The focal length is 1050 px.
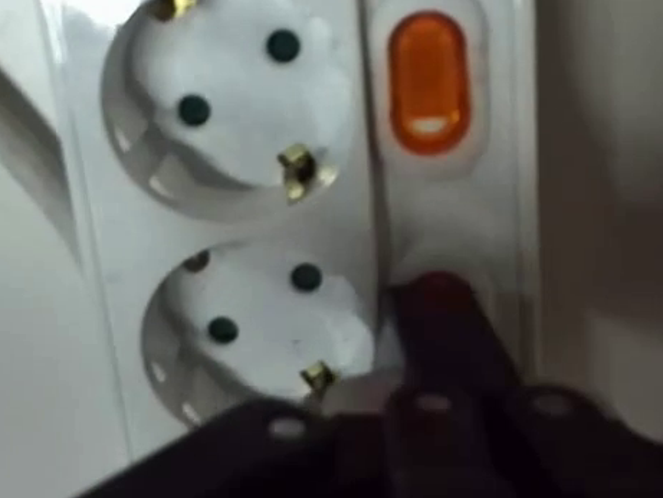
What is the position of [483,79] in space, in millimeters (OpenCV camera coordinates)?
(23, -26, 164)

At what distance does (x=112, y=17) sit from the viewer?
0.509ft

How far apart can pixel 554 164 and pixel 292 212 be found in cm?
6.1

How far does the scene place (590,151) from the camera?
0.203 m

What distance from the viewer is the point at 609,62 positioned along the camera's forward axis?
197 millimetres

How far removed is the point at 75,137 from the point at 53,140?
1.75 inches

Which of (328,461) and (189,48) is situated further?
(189,48)

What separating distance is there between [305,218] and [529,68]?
0.041 meters

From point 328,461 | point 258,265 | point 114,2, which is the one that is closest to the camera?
point 328,461

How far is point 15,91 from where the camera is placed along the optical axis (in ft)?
0.660

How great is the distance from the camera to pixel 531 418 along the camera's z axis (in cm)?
12.8

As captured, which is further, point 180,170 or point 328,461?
point 180,170

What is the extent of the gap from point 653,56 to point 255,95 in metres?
0.077

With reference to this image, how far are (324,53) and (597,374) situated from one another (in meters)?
0.098

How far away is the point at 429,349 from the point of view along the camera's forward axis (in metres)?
0.147

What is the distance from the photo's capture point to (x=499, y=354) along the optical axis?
0.480 feet

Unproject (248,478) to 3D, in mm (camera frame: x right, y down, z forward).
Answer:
(-9, 24, 110)

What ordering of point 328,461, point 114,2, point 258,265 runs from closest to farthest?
point 328,461
point 114,2
point 258,265

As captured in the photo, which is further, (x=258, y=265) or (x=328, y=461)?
(x=258, y=265)

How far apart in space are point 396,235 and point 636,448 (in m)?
0.061

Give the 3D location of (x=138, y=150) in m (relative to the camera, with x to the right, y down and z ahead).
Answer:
(-0.031, -0.016, 0.166)

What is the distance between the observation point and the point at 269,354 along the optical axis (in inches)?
7.19

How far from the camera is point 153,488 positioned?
0.108 meters
